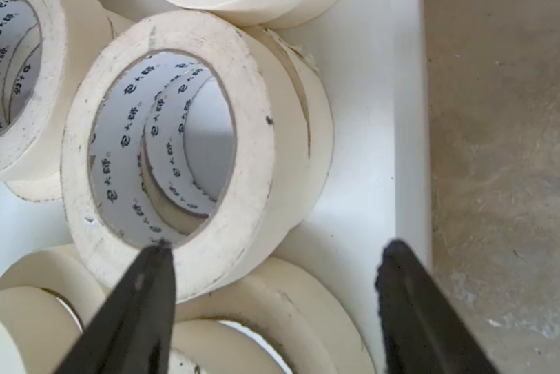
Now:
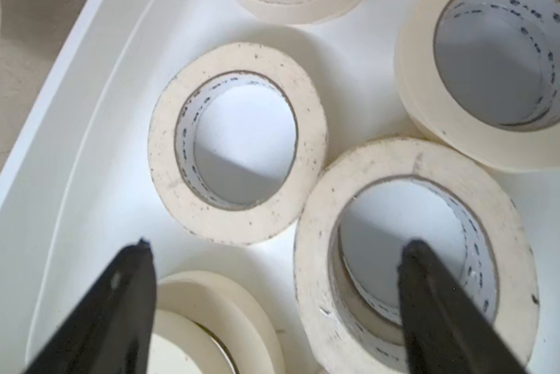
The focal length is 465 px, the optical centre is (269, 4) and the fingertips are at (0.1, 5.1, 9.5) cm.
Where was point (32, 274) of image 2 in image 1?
out of view
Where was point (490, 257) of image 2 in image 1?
[227, 97]
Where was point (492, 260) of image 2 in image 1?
[227, 100]
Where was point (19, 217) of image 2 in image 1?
out of view
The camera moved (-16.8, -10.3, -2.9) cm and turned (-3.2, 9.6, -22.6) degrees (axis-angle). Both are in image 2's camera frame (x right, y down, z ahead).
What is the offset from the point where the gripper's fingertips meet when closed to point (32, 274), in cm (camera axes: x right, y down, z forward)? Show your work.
Same point in image 1: out of view, so can't triangulate
Depth by eye ≈ 28.2 cm
Right of the camera ≈ -14.4 cm
Down from the camera ≈ 15.3 cm
Offset = (right, down, depth) - fingertips = (-14.4, 15.3, 28.2) - (0.1, 5.1, 9.5) = (-14.5, 10.2, 18.7) cm
Would the fingertips close on that exact spot? no
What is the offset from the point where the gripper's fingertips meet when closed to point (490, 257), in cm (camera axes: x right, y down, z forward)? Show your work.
Same point in image 1: (227, 97)
Lens distortion: small
Corrected for the turn = (227, 97) rotated by (3.2, -9.6, 22.6) degrees = (120, 34)
Parallax in x = 120 - 490 = -370 px
Pixels from centre = 120 - 269 = -149 px
Depth = (focal length · move right - pixels from centre · move ahead) / parallax = (465 · (-16.8) - (-149) · (-2.9)) / (-370) = (-7812 - 432.1) / (-370) = -8244.1 / (-370) = 22.3 cm
Right of the camera ≈ 10.6 cm
Down from the camera ≈ 11.3 cm
Offset = (right, down, depth) - fingertips = (10.6, 11.3, 22.3) - (0.1, 5.1, 9.5) = (10.5, 6.2, 12.8) cm
Would the fingertips close on that exact spot? no
